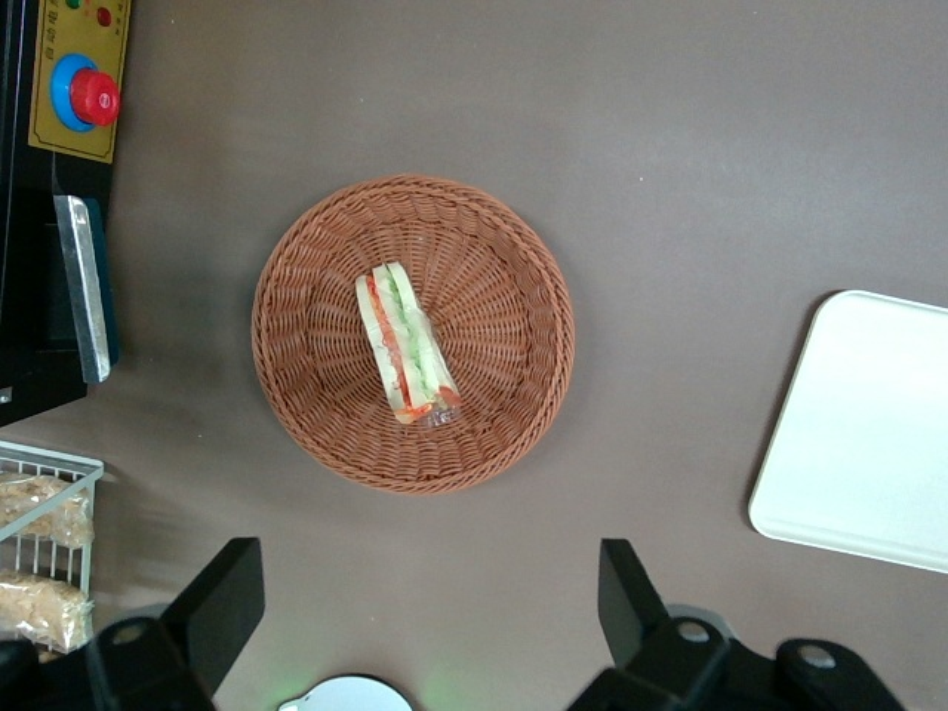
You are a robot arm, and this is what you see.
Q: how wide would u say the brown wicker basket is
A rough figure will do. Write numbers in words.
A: two hundred ninety-one millimetres
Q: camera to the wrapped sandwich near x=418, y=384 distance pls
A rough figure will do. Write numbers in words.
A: four hundred seventy-eight millimetres
